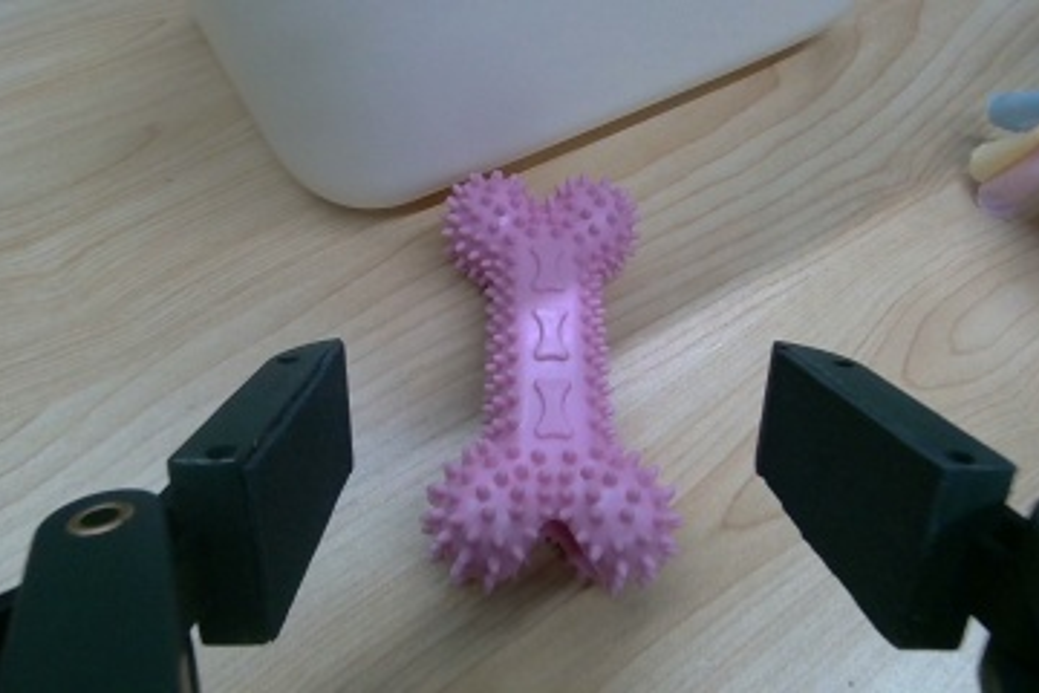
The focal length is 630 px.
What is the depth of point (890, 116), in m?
0.242
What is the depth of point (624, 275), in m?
0.201
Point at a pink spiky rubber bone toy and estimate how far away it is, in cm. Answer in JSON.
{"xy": [546, 388], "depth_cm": 14.9}
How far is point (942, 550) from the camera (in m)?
0.066
